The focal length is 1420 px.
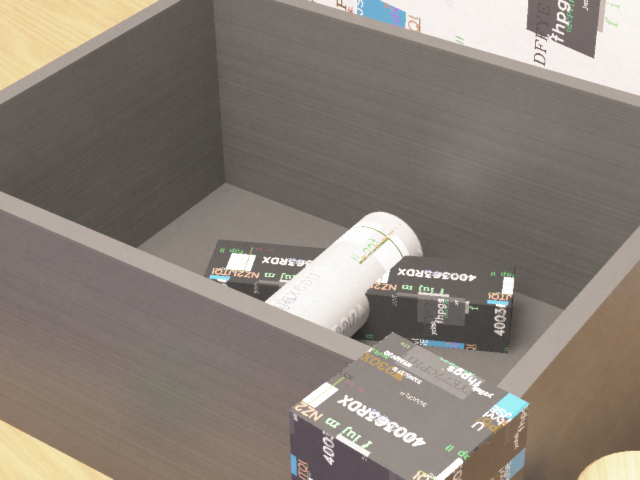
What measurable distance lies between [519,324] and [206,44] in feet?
0.978

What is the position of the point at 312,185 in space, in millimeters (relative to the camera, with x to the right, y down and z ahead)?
(-5, -40, 1037)

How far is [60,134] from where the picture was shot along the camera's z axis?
35.95 inches

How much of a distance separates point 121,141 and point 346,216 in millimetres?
175

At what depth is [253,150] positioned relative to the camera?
1.055m

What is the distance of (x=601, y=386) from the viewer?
73.2cm

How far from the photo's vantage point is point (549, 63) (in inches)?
49.82

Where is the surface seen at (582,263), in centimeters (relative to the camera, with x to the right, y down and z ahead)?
(17.1, 1.5, 92.5)

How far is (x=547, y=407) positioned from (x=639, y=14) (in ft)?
1.911

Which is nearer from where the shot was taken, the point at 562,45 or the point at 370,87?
the point at 370,87

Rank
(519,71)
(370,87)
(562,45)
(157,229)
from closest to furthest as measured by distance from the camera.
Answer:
1. (519,71)
2. (370,87)
3. (157,229)
4. (562,45)

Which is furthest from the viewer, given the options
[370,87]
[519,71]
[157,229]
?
[157,229]

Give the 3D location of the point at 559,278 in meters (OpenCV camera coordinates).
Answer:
(0.159, 0.026, 0.943)

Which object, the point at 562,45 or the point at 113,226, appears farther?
the point at 562,45

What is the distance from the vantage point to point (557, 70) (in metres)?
1.261

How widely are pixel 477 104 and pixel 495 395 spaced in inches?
14.98

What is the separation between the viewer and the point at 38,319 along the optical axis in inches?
31.36

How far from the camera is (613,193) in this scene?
88.3cm

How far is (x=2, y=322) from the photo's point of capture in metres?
0.821

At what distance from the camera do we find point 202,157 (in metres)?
1.054

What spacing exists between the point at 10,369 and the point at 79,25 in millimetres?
557

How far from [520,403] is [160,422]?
0.904 feet

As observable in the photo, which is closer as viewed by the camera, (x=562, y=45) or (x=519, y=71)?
(x=519, y=71)
